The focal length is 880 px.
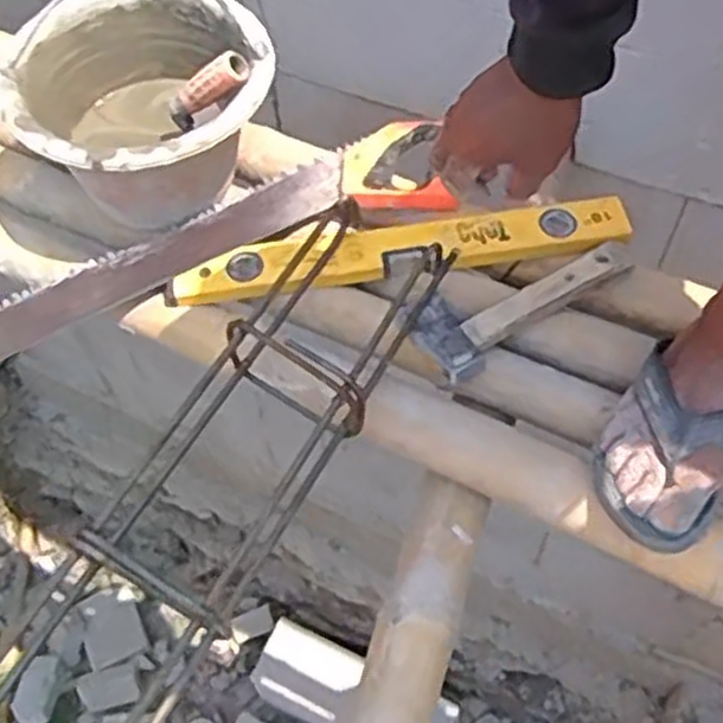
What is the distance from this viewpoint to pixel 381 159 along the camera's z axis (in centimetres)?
93.4

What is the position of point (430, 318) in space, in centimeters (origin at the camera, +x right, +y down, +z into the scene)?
(6.7, -4.3, 85.4)

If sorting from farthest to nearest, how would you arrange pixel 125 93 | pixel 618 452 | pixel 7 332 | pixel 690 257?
pixel 690 257 > pixel 125 93 > pixel 7 332 > pixel 618 452

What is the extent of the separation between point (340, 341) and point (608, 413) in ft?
0.865

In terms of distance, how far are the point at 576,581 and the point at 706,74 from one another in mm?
1695

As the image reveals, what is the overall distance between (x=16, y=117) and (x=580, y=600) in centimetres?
211.0

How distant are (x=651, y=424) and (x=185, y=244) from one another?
1.571 ft

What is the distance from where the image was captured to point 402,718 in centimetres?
74.2

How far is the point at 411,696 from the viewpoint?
75.1 cm

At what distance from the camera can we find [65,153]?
758 mm

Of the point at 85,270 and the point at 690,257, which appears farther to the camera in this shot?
the point at 690,257

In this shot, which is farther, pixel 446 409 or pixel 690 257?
pixel 690 257

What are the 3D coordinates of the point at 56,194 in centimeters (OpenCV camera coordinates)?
(-34.6, -18.9, 97.6)

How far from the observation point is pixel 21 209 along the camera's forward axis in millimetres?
982

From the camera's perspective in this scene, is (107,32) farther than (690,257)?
No

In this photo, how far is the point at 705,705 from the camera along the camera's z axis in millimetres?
2426

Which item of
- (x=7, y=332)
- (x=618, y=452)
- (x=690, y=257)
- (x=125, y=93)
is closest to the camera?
(x=618, y=452)

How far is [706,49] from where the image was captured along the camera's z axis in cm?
91.8

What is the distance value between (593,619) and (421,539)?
1874 mm

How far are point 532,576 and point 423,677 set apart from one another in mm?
1821

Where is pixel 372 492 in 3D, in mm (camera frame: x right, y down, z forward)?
(32, 390, 2694)

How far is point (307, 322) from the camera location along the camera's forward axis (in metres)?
0.875

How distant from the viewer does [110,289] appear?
2.849ft
